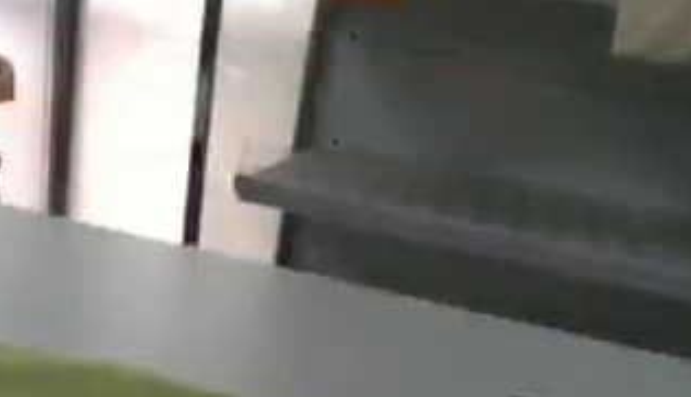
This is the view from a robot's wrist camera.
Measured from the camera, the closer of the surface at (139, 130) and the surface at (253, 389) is the surface at (253, 389).
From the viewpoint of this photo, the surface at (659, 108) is 1.27 m away.
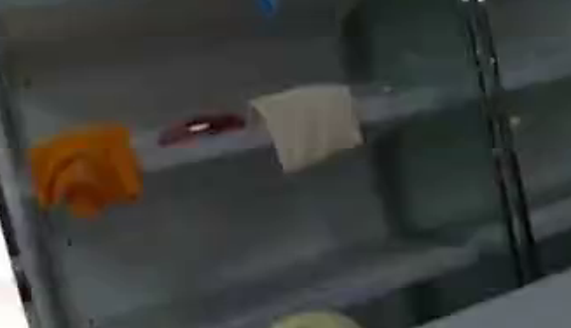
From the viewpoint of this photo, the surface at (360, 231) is 1.61 m away.
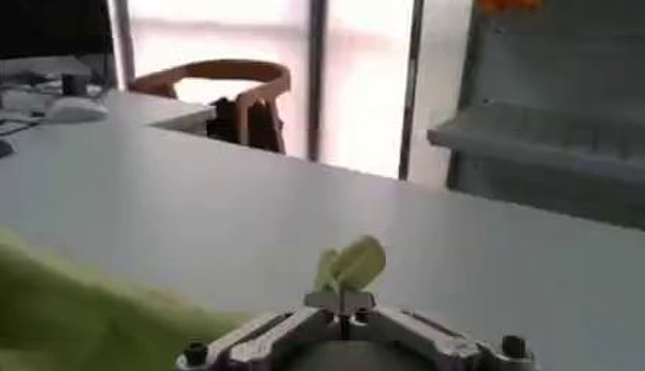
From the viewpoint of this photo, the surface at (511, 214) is 0.55 m away.
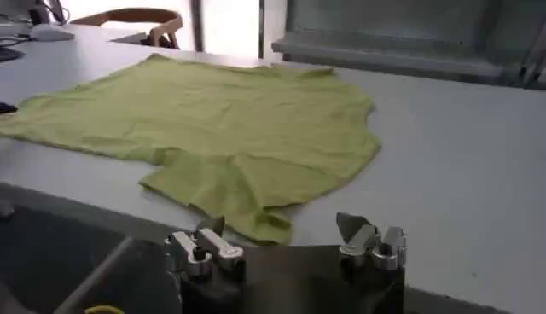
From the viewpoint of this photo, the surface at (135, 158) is 0.33 m away.
